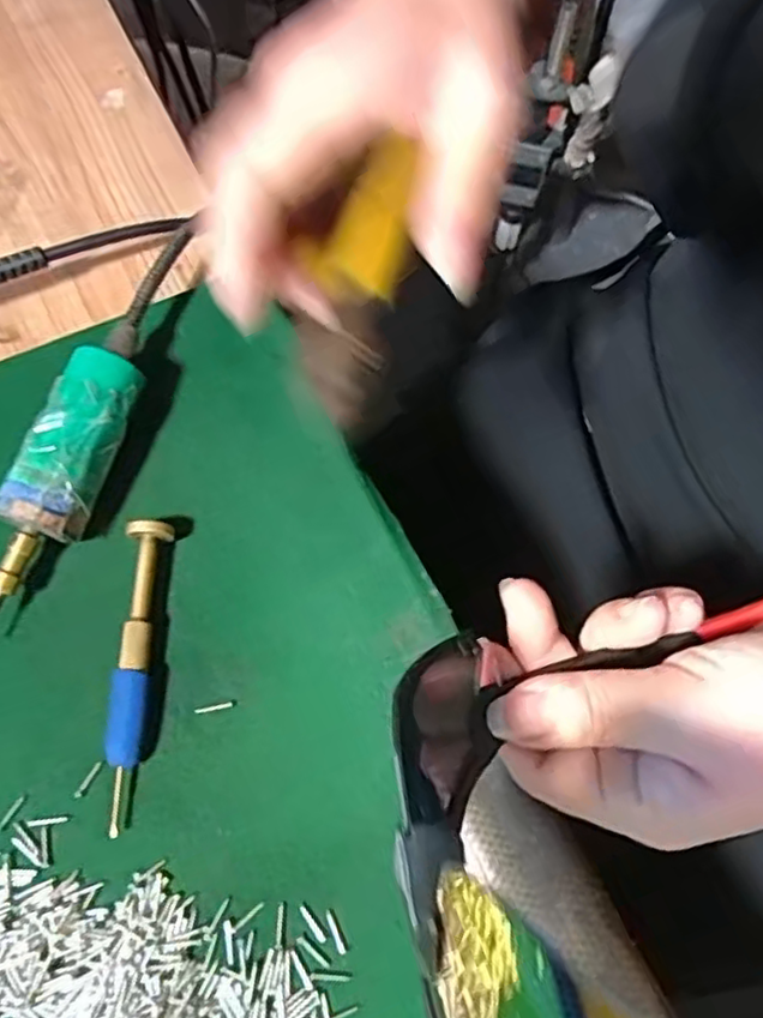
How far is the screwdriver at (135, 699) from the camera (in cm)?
25.1
